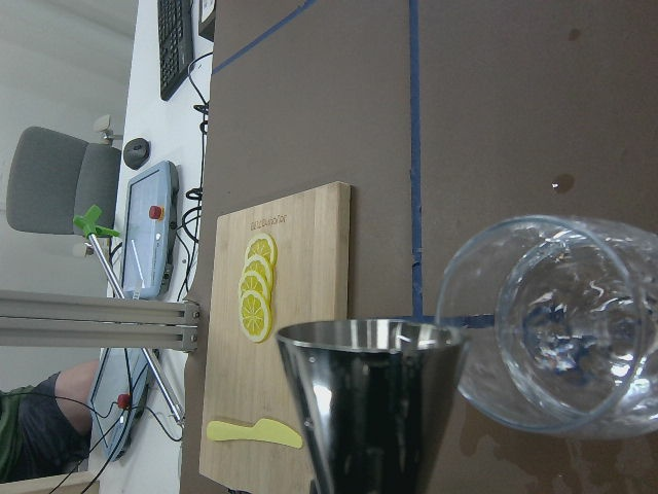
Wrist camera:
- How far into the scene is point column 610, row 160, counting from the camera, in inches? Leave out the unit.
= 12.4
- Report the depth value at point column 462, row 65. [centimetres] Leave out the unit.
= 41.1
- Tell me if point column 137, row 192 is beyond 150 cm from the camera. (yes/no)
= no
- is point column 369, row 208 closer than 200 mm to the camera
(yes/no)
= no
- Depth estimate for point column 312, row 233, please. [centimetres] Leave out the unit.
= 50.0
